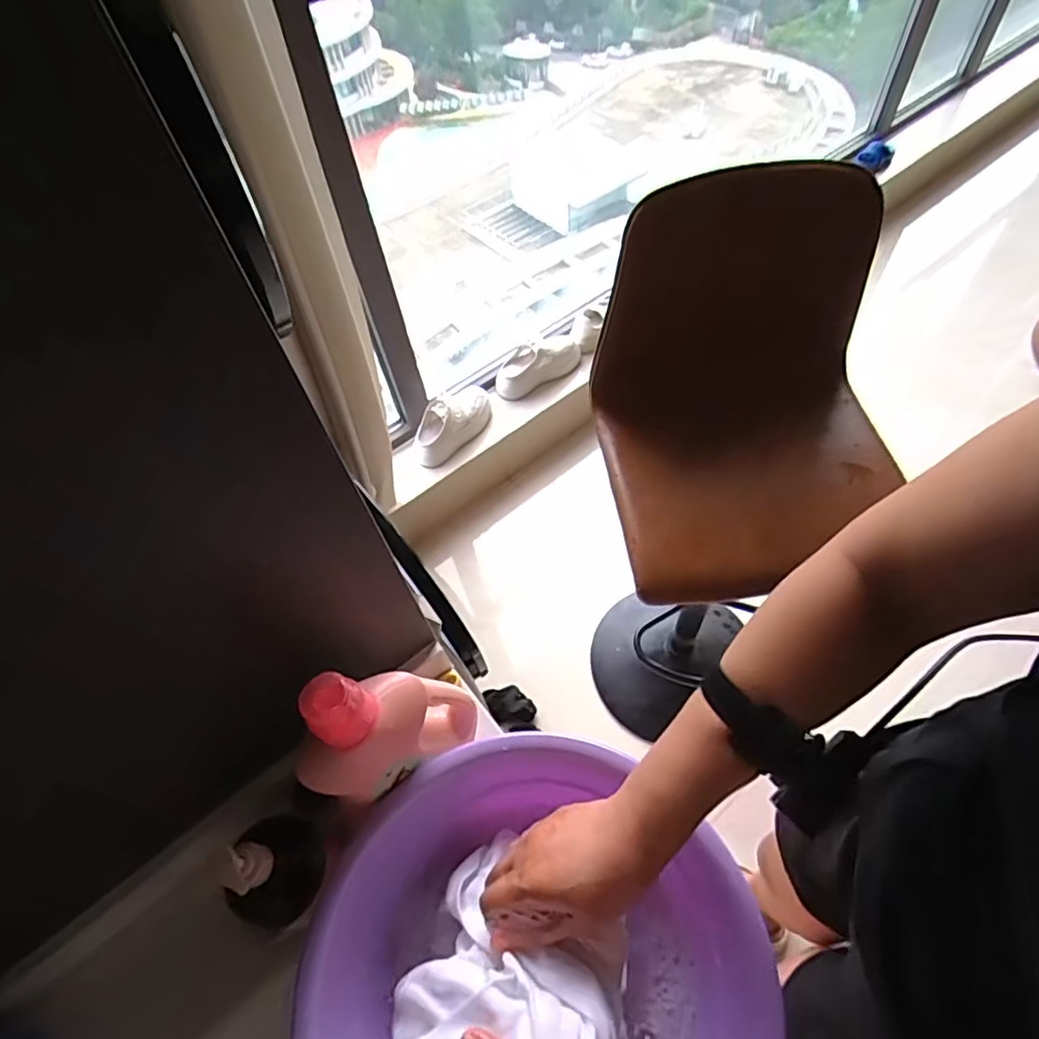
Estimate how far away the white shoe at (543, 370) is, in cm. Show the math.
Opposite edges: (495, 390), (579, 346)
Real size across the view ~ 27.3 cm
Apparent size = sqrt((579 - 495)**2 + (390 - 346)**2) = 95 px
Focal length ~ 590 px
Distance = focal length * real size / apparent size = 590 * 27.3 / 95 = 169.5 cm
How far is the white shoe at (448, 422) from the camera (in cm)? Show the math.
Opposite edges: (415, 456), (489, 395)
Real size across the view ~ 25.5 cm
Apparent size = sqrt((489 - 415)**2 + (456 - 395)**2) = 96 px
Distance = focal length * real size / apparent size = 590 * 25.5 / 96 = 156.7 cm
